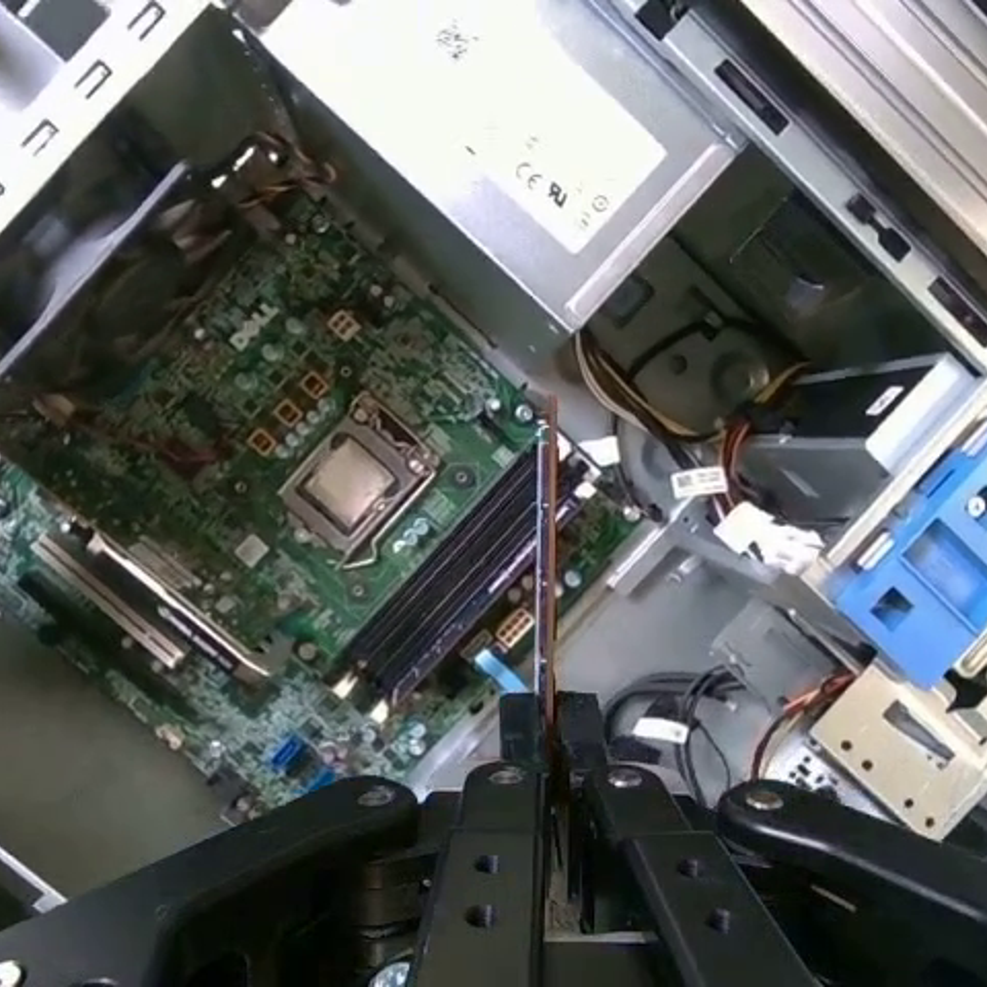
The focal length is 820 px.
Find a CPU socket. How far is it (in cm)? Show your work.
Location: (371, 467)
Edge pixels: (317, 534), (405, 428)
Size in the image = sqrt((405 - 317)^2 + (534 - 428)^2) = 138 px
True size ≈ 6.6 cm
Depth = focal length * true size / size in the image = 820 * 6.6 / 138 = 39.2 cm
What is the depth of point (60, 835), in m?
0.300
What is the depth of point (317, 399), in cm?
38.8
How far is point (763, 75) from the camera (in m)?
0.237
